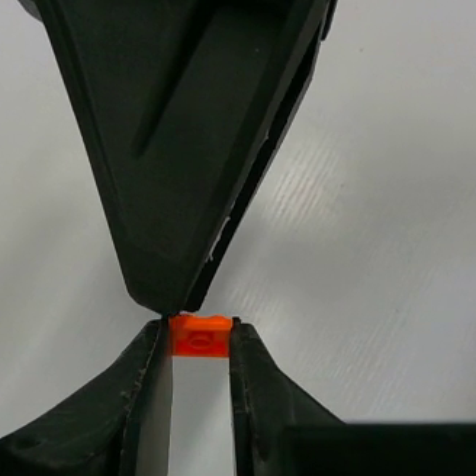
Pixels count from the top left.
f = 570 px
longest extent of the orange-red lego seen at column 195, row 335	0.5 in
